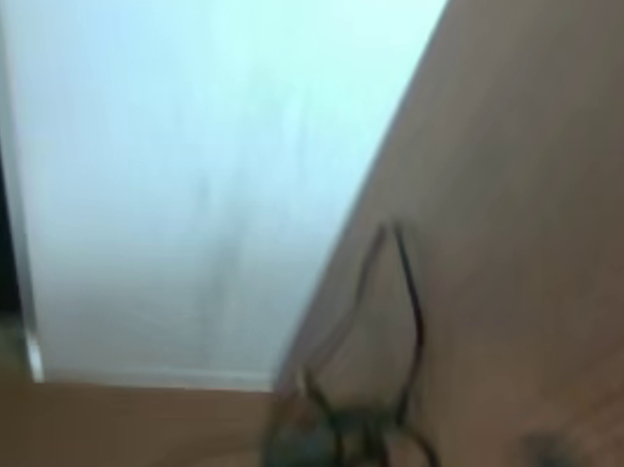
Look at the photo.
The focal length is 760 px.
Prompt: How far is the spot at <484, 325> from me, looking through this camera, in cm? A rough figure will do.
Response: Maybe 49 centimeters.

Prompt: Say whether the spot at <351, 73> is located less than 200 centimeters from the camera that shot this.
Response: yes

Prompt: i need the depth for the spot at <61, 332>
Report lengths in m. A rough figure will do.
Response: About 1.17 meters.

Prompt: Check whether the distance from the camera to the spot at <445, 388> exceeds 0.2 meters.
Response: yes

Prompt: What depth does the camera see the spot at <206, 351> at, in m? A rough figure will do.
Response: Roughly 1.22 meters from the viewpoint.

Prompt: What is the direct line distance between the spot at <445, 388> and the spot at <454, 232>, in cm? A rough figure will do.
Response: It comes to 12 centimeters.

